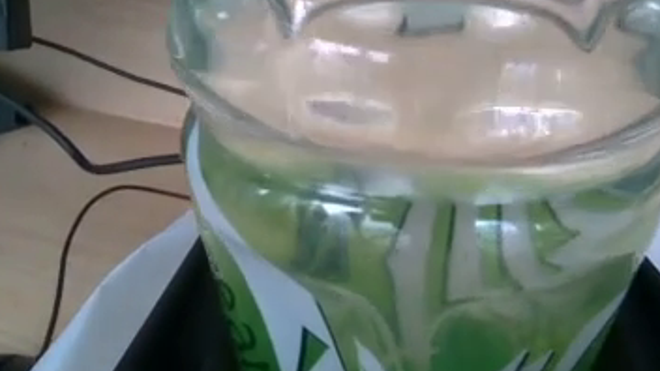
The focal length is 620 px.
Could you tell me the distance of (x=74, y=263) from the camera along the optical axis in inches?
12.35

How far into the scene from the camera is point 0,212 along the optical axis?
356mm

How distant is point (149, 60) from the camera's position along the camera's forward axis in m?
0.44

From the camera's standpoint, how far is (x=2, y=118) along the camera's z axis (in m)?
0.44

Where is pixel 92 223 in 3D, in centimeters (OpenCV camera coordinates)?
(-13.0, 2.2, 34.5)

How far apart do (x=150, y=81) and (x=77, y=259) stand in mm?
170

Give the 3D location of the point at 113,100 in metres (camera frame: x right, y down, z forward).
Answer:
(-0.156, -0.061, 0.460)

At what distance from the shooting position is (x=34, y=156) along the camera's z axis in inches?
16.42

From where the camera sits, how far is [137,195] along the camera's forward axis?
37.2 cm

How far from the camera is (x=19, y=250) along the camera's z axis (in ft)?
1.06

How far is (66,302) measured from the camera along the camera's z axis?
0.939 ft

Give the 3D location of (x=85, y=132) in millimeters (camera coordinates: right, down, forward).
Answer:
(-171, -37, 446)

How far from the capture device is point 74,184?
15.13 inches

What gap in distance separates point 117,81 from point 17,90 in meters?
0.09
